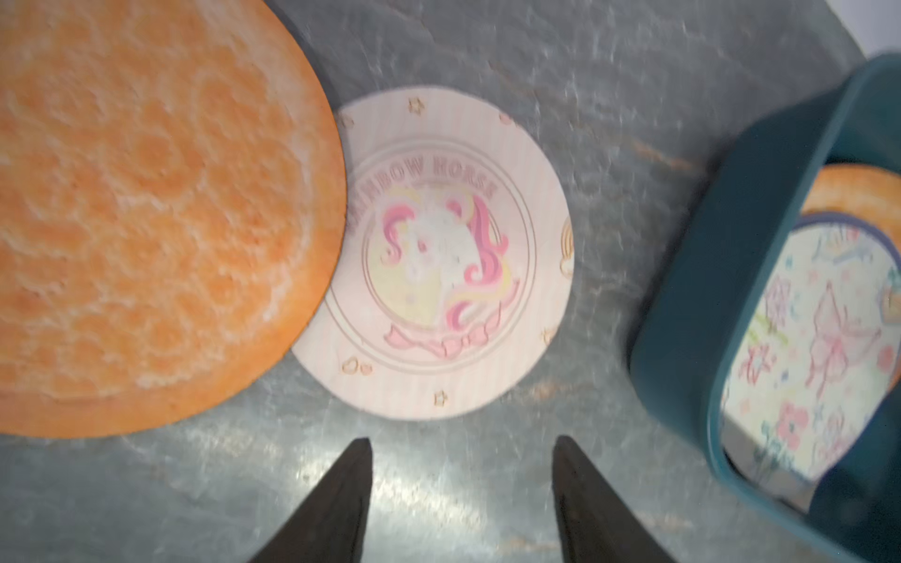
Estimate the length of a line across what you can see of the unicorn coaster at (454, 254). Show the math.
True span: about 18.3 cm
Edge pixels: (412, 419), (474, 97)
Span in pixels = sqrt((474 - 412)^2 + (419 - 97)^2) = 328 px
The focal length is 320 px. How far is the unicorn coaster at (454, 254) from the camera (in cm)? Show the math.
Depth = focal length * true span / span in pixels = 320 * 18.3 / 328 = 17.9 cm
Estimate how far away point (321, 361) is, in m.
0.176
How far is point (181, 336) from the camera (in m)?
0.154
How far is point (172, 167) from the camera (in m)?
0.148
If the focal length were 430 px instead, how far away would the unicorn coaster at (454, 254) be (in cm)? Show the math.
Depth = focal length * true span / span in pixels = 430 * 18.3 / 328 = 24.0 cm
